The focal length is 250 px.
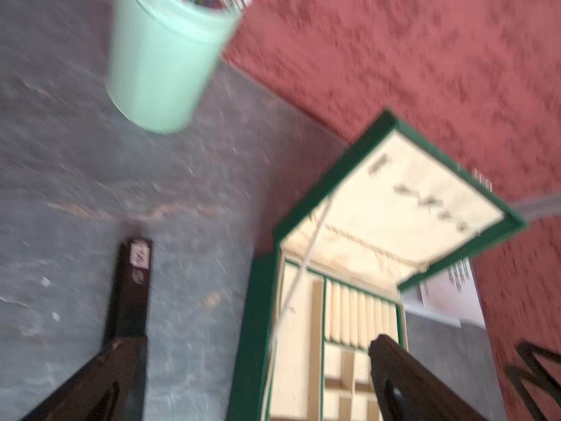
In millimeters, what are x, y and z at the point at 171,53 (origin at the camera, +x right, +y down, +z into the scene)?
(-96, -129, 206)

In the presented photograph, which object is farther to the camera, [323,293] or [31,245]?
[323,293]

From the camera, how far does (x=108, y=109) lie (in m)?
0.265

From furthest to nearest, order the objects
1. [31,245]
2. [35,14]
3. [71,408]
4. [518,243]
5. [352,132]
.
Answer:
[518,243]
[352,132]
[35,14]
[31,245]
[71,408]

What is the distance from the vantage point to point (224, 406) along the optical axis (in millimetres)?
258

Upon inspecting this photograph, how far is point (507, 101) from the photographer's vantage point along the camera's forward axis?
482 millimetres

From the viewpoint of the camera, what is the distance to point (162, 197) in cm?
27.5

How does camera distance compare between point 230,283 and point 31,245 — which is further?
point 230,283

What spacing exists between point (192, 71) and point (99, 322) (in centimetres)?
23.6

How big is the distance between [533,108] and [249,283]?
56.9 cm

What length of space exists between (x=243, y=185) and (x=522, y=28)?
1.416 ft

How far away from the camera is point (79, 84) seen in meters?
0.253

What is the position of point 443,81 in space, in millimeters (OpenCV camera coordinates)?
(271, -204, 454)

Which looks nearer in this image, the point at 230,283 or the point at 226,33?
the point at 226,33

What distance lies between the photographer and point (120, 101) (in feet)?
0.859

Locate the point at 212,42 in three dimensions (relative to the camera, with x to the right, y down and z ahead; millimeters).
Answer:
(-61, -139, 212)

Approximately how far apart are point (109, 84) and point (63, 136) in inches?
3.04

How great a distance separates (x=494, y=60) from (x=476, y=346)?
552mm

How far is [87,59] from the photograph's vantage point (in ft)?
0.869

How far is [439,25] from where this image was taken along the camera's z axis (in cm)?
38.0

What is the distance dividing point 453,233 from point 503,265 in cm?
57.6

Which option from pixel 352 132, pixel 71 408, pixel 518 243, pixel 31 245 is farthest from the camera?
pixel 518 243

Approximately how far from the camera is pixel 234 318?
289 mm
